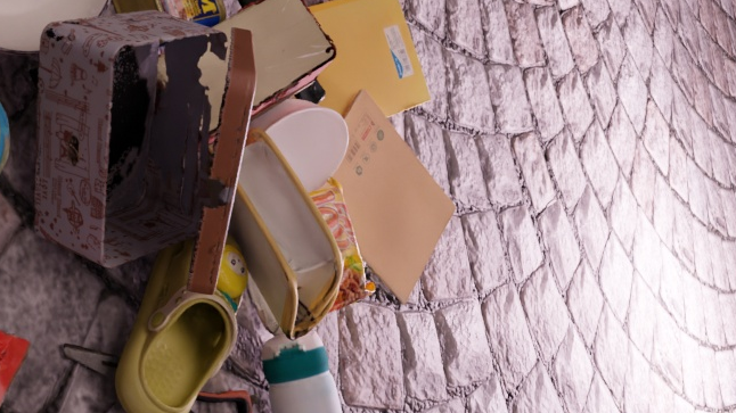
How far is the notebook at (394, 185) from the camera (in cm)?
117.3
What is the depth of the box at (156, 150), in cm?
78.9
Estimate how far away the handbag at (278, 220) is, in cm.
93.4
